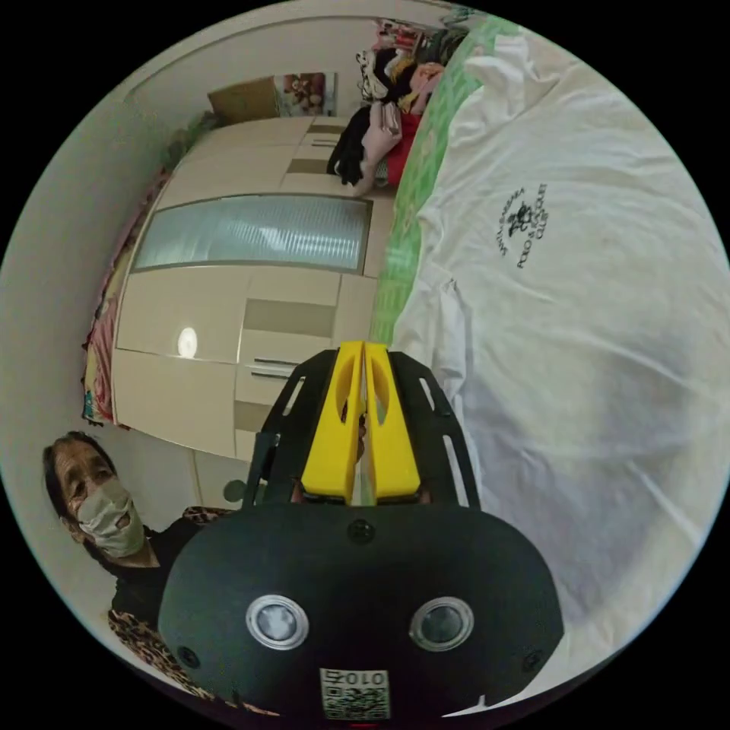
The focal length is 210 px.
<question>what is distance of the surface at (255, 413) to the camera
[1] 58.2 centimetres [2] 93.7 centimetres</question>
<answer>[2]</answer>
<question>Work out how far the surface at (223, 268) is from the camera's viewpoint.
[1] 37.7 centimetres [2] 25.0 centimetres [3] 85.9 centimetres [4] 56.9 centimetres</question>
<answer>[3]</answer>
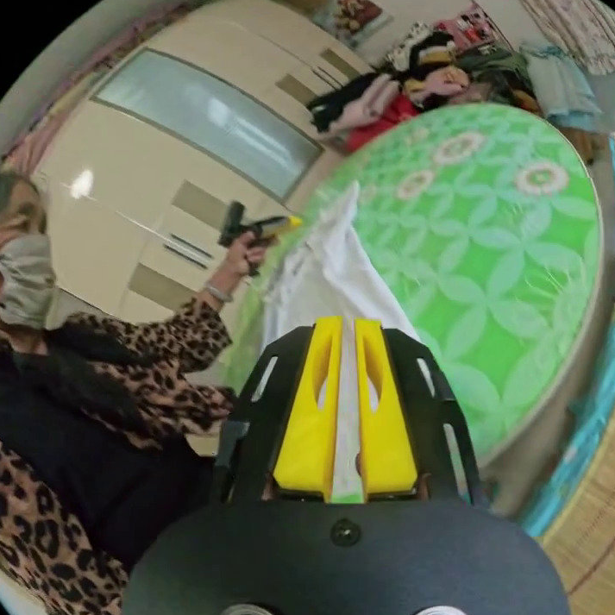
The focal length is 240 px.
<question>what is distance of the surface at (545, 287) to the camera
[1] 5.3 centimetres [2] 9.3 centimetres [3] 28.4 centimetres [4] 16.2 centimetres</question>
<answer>[4]</answer>
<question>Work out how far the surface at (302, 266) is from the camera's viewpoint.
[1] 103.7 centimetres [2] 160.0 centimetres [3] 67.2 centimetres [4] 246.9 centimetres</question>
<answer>[3]</answer>
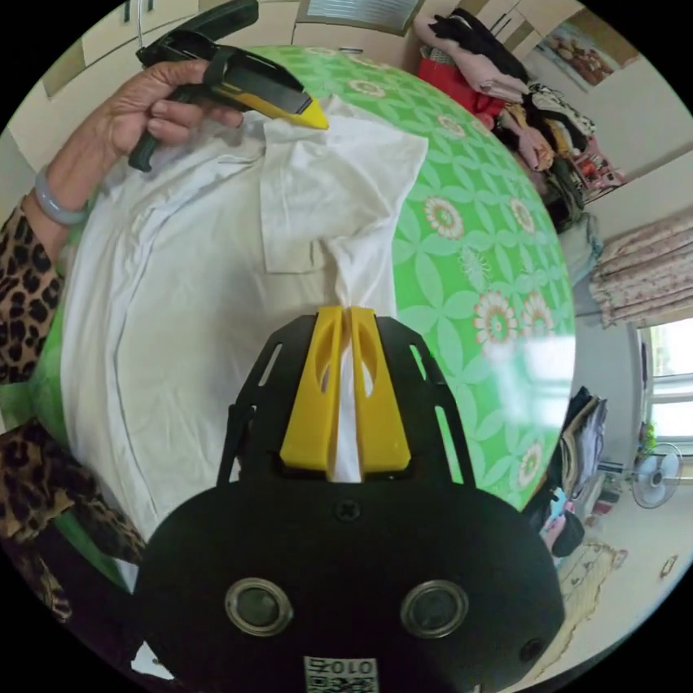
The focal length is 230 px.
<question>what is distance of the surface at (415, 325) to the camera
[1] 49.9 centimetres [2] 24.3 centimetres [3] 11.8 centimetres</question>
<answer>[2]</answer>
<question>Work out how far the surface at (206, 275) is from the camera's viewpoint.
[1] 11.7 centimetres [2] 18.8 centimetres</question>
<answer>[2]</answer>
